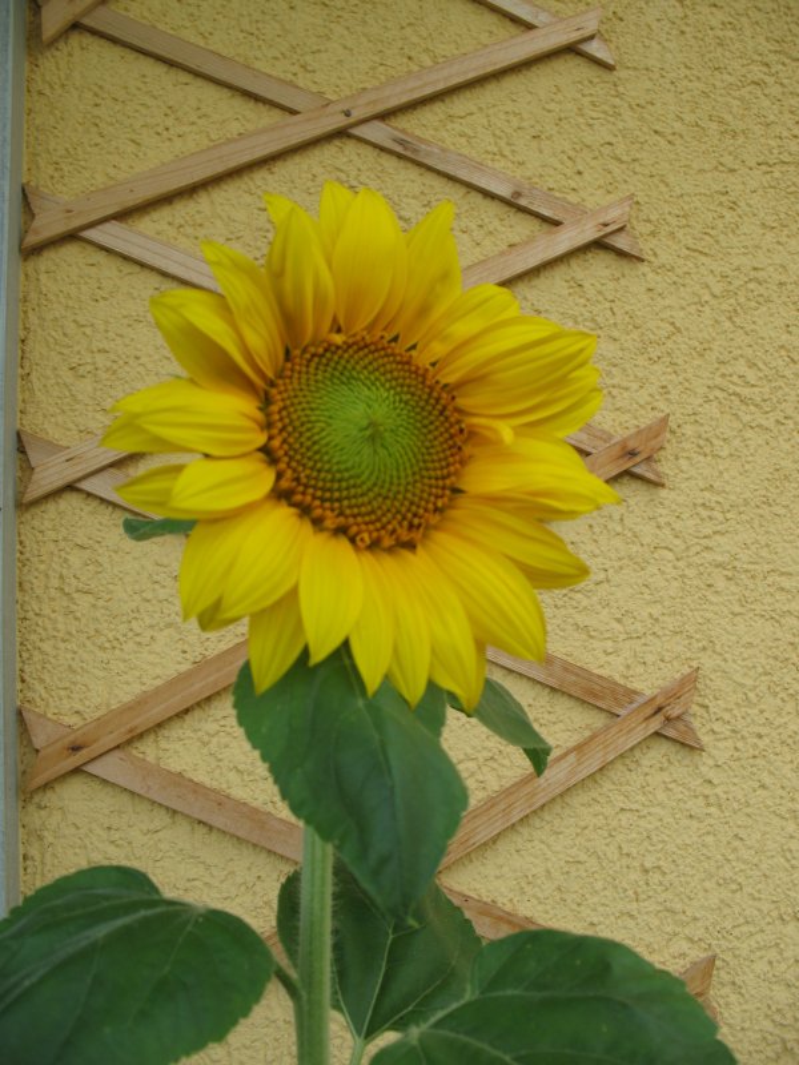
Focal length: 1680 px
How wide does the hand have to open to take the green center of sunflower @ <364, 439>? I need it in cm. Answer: My estimate is 9.5 cm.
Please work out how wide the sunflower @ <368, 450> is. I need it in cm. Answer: Roughly 25.7 cm.
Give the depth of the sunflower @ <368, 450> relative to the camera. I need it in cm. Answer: Somewhere near 82.1 cm.
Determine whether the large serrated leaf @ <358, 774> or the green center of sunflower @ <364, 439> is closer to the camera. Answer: the large serrated leaf
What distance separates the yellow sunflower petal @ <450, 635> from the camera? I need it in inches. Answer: Roughly 30.3 in.
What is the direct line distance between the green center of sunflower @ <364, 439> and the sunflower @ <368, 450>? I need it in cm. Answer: Roughly 0.6 cm in a straight line.
